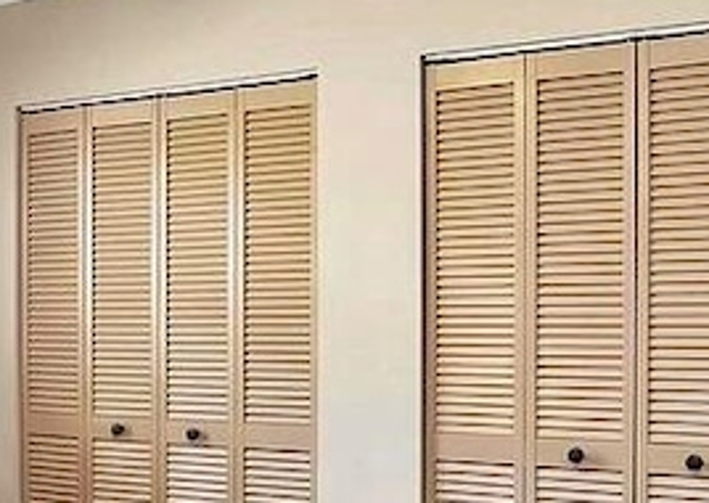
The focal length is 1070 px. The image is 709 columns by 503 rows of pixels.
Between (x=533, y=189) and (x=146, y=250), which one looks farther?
(x=146, y=250)

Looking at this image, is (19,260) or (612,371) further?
(19,260)

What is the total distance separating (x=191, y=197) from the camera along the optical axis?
3.69 m

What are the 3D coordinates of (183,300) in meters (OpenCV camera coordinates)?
(-0.59, 0.17, 3.68)

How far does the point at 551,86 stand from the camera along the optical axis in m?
3.19

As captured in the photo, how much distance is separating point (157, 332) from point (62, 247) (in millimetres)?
534

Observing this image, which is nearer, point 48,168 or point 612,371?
point 612,371

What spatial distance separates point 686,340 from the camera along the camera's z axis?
298 centimetres

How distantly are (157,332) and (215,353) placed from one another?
0.79 ft

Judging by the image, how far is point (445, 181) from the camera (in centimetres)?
333

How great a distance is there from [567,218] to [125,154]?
5.26ft

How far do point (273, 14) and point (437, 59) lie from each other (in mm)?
598

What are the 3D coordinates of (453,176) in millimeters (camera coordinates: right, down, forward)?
(303, -229, 3318)

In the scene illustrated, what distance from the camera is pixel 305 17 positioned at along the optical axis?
3.52 meters

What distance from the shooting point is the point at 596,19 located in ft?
10.2

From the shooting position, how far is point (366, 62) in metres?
3.42

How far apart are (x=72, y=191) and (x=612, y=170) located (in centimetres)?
195

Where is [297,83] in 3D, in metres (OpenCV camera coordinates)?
(-0.19, -0.55, 3.56)

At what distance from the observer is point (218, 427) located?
360 cm

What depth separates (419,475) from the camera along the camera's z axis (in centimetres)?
328

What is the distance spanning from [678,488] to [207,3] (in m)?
2.16
